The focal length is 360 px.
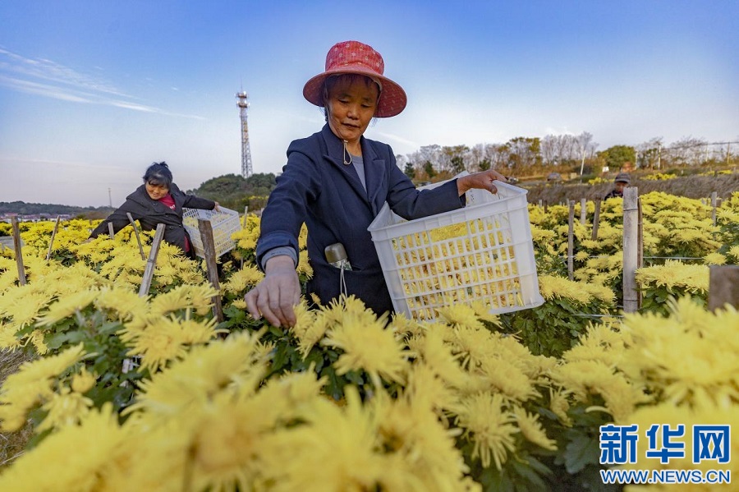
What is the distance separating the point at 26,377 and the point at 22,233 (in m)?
10.4

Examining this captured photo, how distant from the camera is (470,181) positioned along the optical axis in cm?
191

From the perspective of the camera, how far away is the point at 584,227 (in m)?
7.16

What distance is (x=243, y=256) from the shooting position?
5.26 metres

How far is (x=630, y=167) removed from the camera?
40.5m

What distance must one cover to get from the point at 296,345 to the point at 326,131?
1315 mm

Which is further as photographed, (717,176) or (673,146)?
(673,146)

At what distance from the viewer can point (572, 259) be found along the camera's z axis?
580 cm

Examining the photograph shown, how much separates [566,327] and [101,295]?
2.50 meters

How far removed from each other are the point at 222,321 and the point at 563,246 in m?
6.92

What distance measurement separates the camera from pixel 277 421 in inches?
19.3

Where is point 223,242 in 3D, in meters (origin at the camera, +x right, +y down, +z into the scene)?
(-2.17, -0.05, 5.37)

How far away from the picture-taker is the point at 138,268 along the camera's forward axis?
353cm

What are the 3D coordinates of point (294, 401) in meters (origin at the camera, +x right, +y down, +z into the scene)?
(-0.11, 0.22, 0.52)

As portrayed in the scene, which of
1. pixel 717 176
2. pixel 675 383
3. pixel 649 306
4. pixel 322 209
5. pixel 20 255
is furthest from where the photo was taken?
pixel 717 176

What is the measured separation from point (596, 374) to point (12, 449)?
376 cm

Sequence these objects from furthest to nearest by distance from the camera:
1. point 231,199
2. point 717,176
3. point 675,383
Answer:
point 231,199, point 717,176, point 675,383

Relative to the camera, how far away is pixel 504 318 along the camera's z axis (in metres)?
2.41

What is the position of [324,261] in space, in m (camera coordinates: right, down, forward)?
(-0.25, 0.09, 2.00)

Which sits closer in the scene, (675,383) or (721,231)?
(675,383)

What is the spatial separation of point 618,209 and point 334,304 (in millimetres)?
9816

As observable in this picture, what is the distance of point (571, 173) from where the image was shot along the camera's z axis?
39531 mm

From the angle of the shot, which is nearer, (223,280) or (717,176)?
(223,280)
